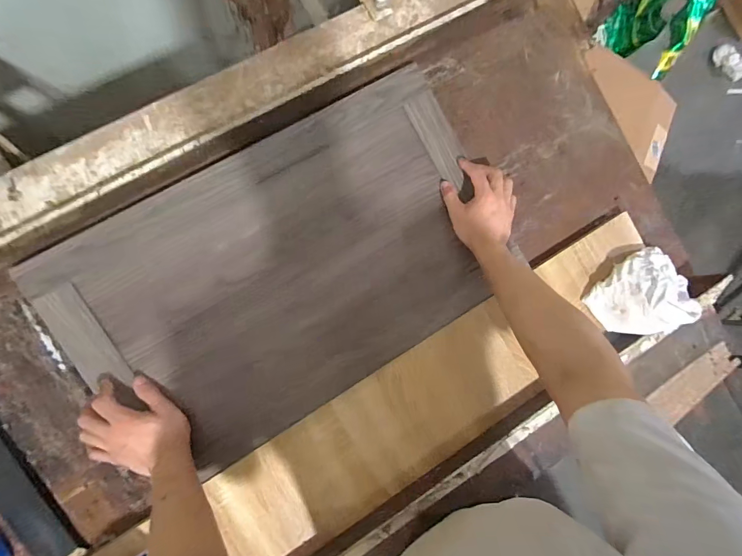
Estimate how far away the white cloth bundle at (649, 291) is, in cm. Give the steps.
Opposite edges: (603, 328), (676, 269)
True size ≈ 15.7 cm
Size in pixels = sqrt((676 - 603)^2 + (328 - 269)^2) = 94 px
Focal length ≈ 360 px
Depth = focal length * true size / size in pixels = 360 * 15.7 / 94 = 60.1 cm
